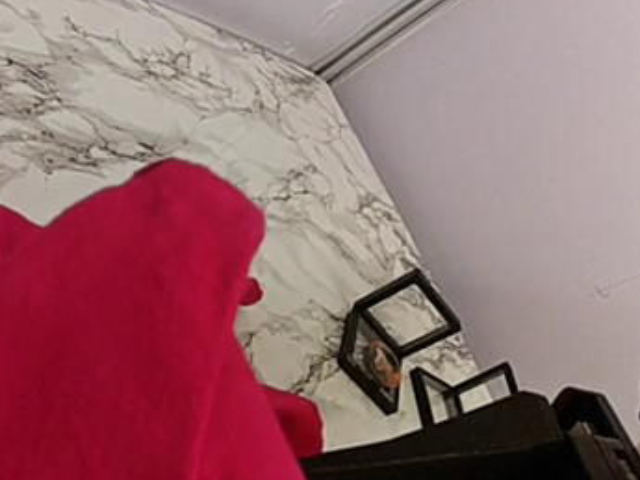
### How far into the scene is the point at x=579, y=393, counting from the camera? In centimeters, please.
Maybe 16.6 cm.

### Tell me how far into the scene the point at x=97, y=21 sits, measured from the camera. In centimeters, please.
Around 46.5 cm.

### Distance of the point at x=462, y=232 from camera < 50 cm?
no

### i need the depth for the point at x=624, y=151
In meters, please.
About 0.703 m.

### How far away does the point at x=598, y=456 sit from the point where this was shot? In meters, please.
0.139 m or so.

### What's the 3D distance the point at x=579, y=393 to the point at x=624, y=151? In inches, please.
About 24.9 in apart.

